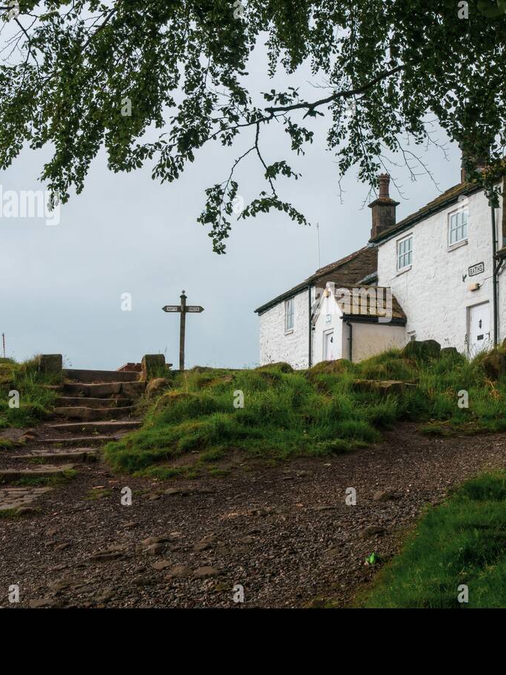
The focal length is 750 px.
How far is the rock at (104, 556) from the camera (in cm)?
805.5
